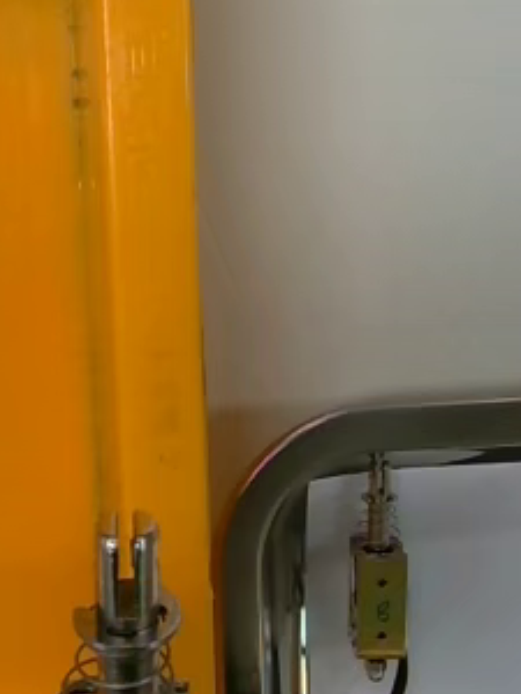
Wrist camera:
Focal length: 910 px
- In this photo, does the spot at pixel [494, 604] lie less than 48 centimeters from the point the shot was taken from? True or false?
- true
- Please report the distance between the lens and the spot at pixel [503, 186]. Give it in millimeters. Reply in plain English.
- The spot at pixel [503, 186] lies at roughly 245 millimeters from the camera.
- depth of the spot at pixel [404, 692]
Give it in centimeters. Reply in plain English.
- The spot at pixel [404, 692] appears at a camera distance of 26.2 centimeters.
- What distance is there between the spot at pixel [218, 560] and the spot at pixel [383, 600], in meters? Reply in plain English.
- Measured point to point, the spot at pixel [218, 560] and the spot at pixel [383, 600] are 0.046 meters apart.
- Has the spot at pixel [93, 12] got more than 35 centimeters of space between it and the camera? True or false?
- false
